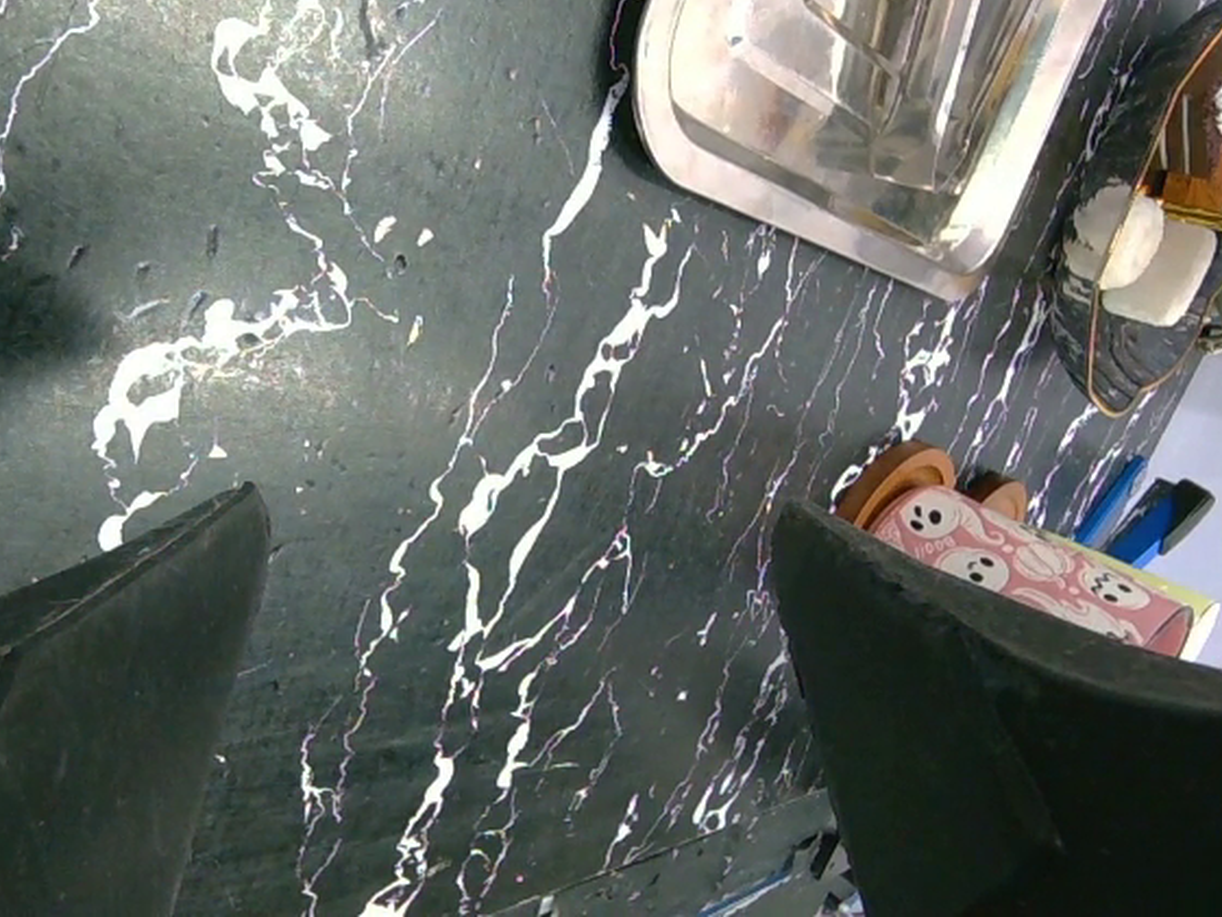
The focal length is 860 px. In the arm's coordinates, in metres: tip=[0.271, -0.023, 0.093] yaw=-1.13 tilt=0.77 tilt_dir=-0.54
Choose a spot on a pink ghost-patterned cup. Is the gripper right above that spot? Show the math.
Pink ghost-patterned cup: at (939, 526)
Spot straight below the gripper: (313, 362)
Gap right in the picture ≈ 0.271 m
Gap up in the picture ≈ -0.143 m
Picture right, in the arm's axes = (cos(yaw), sin(yaw)) = (cos(-1.13), sin(-1.13)) = (0.427, -0.904)
Picture up, in the arm's axes = (-sin(yaw), cos(yaw)) = (0.904, 0.427)
Move = gap right × picture right + gap up × picture up = 0.271 × (0.427, -0.904) + (-0.143) × (0.904, 0.427) = (-0.014, -0.306) m
Goal = tip + move = (0.271, -0.023) + (-0.014, -0.306) = (0.257, -0.329) m
Distance to move = √((-0.014)² + (-0.306)²) = 0.306 m
Lined up (within 0.02 m)? 0.306 ≥ 0.02, so no
